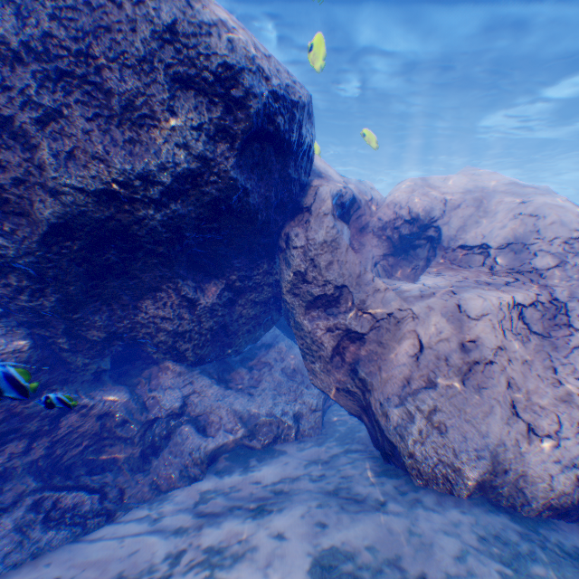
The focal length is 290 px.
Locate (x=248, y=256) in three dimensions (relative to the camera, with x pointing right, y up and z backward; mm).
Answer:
(-765, 614, -5383)

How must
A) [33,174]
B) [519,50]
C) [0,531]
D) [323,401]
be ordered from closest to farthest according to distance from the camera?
[33,174] < [0,531] < [323,401] < [519,50]

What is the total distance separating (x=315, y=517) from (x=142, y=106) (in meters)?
4.98

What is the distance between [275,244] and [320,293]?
1.31 m

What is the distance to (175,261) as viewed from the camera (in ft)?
14.7

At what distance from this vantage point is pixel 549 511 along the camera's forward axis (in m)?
3.51

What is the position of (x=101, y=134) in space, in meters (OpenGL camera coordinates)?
(-2.02, 1.67, -3.12)

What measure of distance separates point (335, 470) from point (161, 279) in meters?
3.95

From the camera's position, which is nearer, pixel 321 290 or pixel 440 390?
pixel 440 390

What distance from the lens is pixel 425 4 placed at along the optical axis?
9.61m

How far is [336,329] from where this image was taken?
5.14m

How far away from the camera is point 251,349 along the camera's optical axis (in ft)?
25.0

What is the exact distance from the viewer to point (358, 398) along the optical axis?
4961 millimetres

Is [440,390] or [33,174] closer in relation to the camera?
[33,174]

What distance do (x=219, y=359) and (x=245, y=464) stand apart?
248cm

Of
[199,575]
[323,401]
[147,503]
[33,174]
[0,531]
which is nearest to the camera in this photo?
[199,575]

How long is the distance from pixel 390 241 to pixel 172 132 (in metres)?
5.18

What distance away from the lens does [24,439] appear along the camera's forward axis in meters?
4.41

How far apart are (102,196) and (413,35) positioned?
13527 mm

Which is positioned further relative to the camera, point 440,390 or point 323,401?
point 323,401

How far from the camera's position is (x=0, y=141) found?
9.80ft

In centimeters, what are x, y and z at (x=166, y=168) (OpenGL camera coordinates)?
(-144, 142, -341)

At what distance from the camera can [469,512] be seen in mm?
3361
